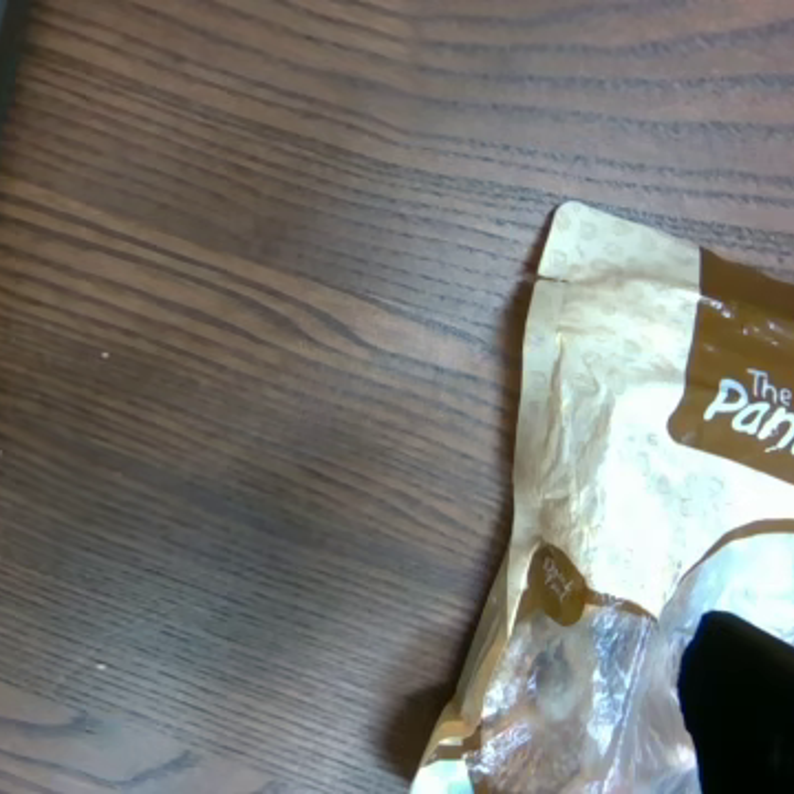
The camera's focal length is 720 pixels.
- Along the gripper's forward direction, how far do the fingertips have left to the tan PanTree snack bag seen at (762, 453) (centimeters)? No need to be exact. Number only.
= 10
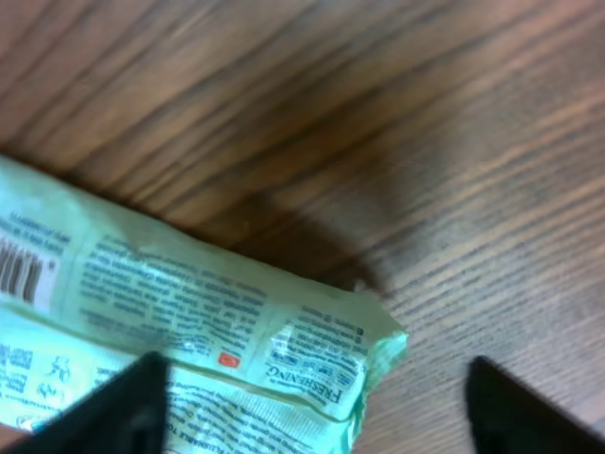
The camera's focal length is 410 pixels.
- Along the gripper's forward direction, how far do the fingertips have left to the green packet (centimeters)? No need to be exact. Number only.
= 1
